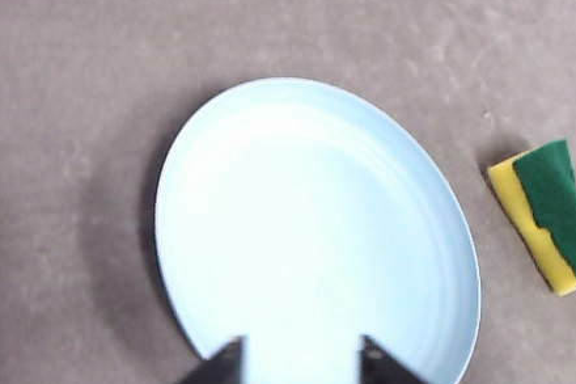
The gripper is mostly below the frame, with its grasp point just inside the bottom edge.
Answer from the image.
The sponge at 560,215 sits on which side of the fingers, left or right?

right

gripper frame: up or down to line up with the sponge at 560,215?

down

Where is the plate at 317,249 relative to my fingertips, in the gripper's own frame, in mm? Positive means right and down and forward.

[8, 55, 209]

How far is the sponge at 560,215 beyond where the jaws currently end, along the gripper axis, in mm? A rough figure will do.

271

